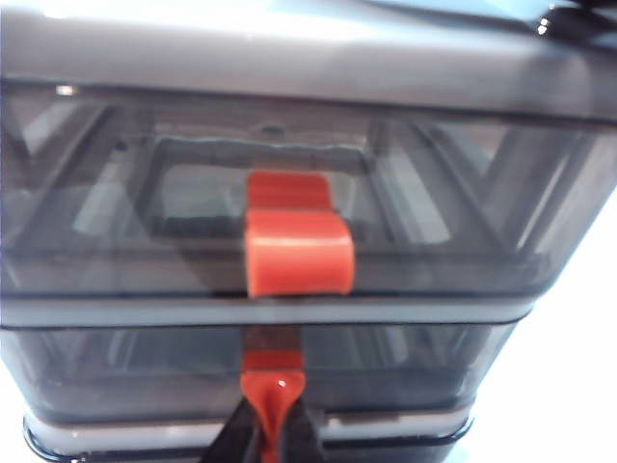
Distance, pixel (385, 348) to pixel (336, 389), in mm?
19 millimeters
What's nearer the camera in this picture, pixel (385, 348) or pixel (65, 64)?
pixel (65, 64)
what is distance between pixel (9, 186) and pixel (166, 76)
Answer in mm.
32 millimeters
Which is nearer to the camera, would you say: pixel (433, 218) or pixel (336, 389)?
pixel (433, 218)
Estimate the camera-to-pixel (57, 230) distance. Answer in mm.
74 millimeters
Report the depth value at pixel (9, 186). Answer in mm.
69 millimeters
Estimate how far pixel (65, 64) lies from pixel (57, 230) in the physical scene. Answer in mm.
29 millimeters
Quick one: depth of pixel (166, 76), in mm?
60 millimeters
